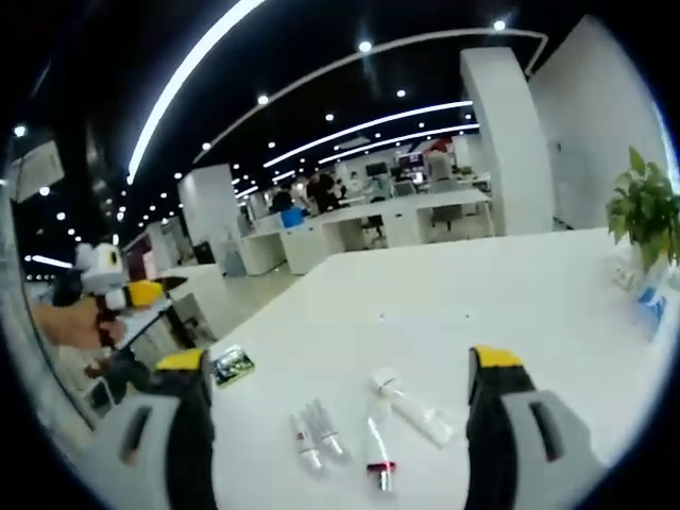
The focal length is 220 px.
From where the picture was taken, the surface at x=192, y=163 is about 3.69 metres away.
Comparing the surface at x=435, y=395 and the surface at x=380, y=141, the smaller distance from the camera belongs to the surface at x=435, y=395.
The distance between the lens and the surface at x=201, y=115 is 2.35 metres.
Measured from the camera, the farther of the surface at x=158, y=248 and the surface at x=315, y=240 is the surface at x=158, y=248.
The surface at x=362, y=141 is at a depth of 5.44 metres.
